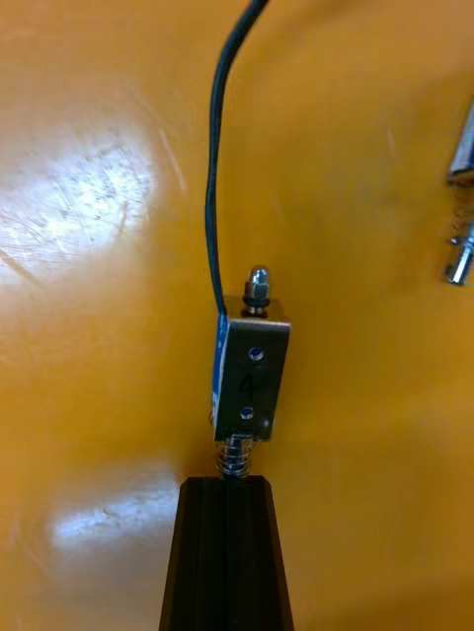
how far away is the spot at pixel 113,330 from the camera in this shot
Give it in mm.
96
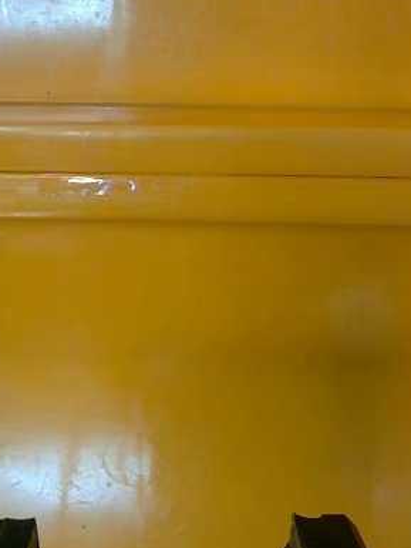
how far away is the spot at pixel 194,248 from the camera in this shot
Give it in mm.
250
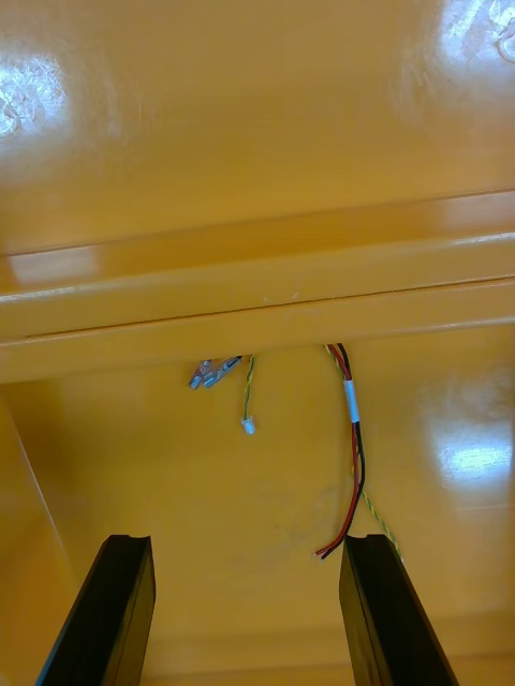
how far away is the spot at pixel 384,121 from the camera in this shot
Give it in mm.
170
